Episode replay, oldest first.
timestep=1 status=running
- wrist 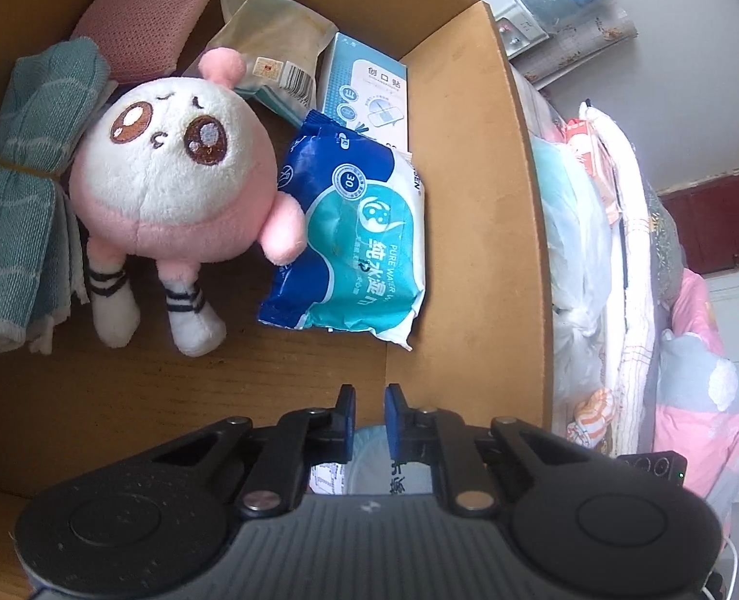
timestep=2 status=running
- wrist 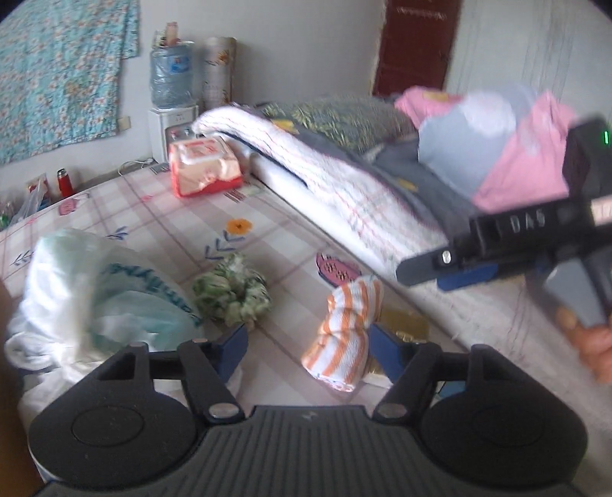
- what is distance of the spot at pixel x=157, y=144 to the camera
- 145.6 centimeters
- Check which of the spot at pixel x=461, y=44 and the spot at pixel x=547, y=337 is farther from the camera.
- the spot at pixel x=461, y=44
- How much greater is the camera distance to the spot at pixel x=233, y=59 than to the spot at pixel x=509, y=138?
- 108.4 centimeters
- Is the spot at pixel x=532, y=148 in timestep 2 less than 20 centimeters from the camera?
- no
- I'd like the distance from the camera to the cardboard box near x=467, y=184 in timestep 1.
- 20.0 centimeters
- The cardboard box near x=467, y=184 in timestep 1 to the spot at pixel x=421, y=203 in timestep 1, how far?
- 3.1 centimeters
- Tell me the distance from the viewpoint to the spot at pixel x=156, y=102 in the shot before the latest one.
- 10.6 centimeters
